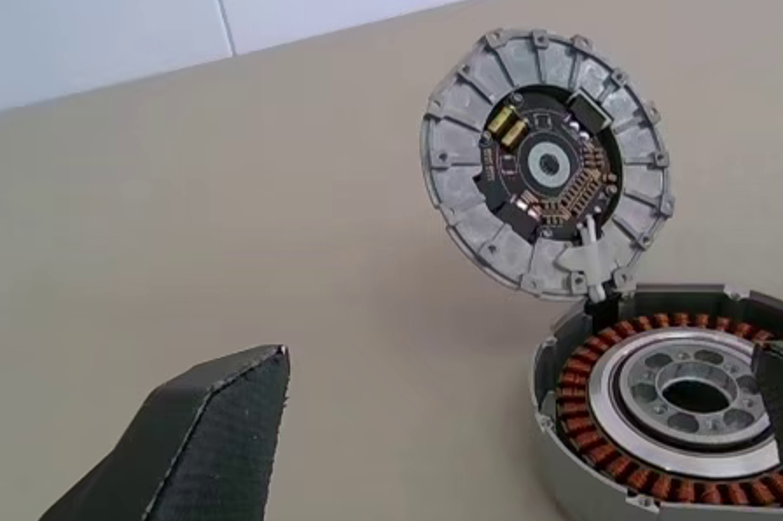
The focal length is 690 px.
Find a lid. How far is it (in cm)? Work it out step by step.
Pixel: (542, 152)
Endpoints: (446, 78), (643, 249)
Size in pixels = √((643 - 446)² + (249 - 78)²) = 261 px
True size ≈ 8.4 cm
Distance from the camera = focal length × true size / size in pixels = 690 × 8.4 / 261 = 22.2 cm
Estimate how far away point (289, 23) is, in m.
0.65
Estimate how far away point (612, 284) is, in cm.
22.1
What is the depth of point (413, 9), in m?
0.70
